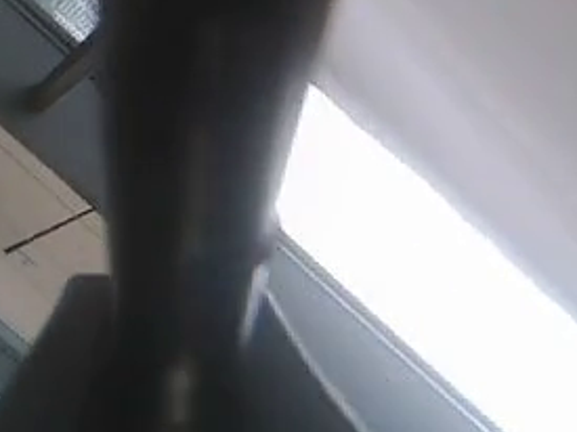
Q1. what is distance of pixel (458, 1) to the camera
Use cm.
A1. Roughly 52.0 centimetres.

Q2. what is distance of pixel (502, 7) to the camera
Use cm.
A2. Roughly 50.1 centimetres.

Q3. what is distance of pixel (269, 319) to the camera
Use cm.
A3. Roughly 10.6 centimetres.

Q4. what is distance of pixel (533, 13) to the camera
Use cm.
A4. Roughly 49.0 centimetres.

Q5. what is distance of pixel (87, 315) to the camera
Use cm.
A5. Roughly 10.5 centimetres.

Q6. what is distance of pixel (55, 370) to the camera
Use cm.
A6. Roughly 9.4 centimetres.

